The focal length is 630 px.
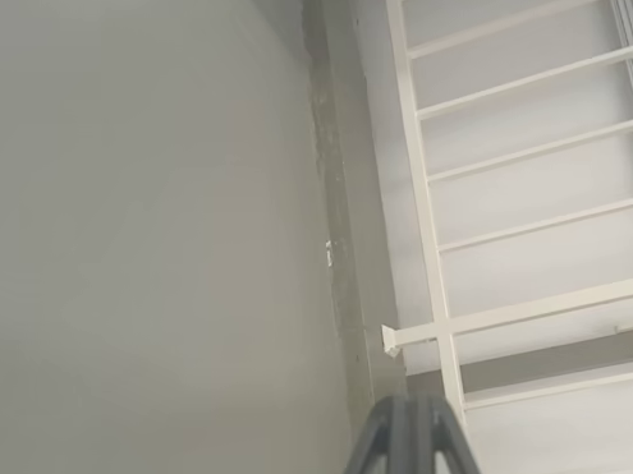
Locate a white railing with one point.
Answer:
(608, 294)

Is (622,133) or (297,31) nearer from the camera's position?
(622,133)

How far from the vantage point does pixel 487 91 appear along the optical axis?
124.7 centimetres

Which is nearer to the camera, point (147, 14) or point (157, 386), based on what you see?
point (157, 386)

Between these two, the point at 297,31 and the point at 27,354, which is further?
the point at 297,31

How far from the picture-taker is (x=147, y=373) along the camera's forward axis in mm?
761

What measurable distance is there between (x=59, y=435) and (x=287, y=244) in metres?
0.543

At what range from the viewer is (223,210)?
981 mm

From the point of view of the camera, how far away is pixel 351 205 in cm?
120.9

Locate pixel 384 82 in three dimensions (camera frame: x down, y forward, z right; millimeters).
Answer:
(-334, 1389, 151)

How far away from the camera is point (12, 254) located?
0.658 m

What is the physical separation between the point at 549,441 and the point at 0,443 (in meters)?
0.862

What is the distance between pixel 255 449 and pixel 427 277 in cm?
47.5

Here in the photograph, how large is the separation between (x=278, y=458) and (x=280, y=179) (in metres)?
0.487

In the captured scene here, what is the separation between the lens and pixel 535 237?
3.764 ft

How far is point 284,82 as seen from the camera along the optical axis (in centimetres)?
128.2

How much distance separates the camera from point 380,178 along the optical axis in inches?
52.57

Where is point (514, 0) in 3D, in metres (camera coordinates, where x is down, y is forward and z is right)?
(-0.492, 1.292, 0.411)
